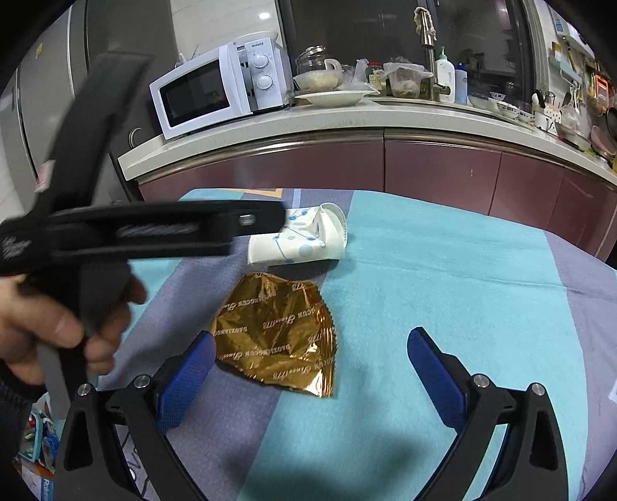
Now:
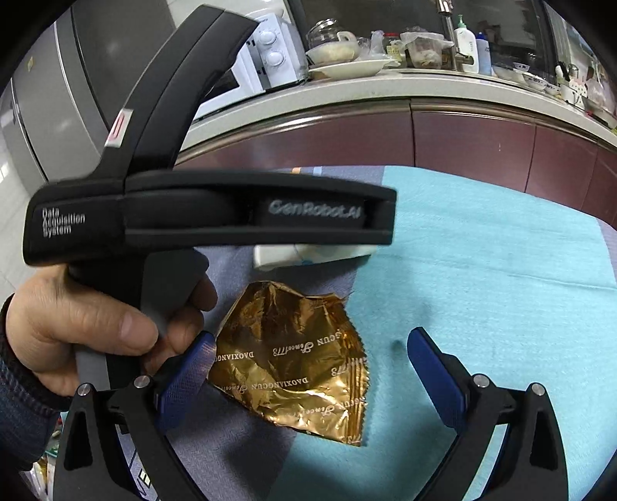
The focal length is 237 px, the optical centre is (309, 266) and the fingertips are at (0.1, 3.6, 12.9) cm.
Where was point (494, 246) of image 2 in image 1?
[439, 253]
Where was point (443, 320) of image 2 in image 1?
[395, 306]
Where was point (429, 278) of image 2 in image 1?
[384, 276]
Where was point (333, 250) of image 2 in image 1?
[309, 253]
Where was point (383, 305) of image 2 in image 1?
[348, 295]
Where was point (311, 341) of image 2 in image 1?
[293, 314]
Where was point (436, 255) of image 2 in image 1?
[390, 259]
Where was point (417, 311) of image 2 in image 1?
[374, 300]
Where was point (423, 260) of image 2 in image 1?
[379, 263]
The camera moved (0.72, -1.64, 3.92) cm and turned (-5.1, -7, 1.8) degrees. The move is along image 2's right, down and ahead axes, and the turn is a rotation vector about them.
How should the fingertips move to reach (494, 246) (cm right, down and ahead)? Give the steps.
Match in image 1: (439, 253)
Lens distortion: too large to triangulate
Depth: about 12.7 cm
Right of the camera: about 12.8 cm
Down from the camera: about -1.4 cm
From the fingertips = (right, down, depth) - fingertips = (12.8, -1.4, 12.7) - (0.1, 3.6, 12.9) = (12.7, -5.0, -0.2) cm
Between the fingers? no
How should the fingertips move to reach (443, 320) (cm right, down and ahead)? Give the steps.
Match in image 1: (395, 306)
Lens distortion: too large to triangulate
Depth: about 11.0 cm
Right of the camera: about 7.2 cm
Down from the camera: about 2.8 cm
From the fingertips = (right, down, depth) - fingertips = (7.2, 2.8, 11.0) - (0.1, 3.6, 12.9) = (7.1, -0.8, -1.9) cm
Between the fingers? no
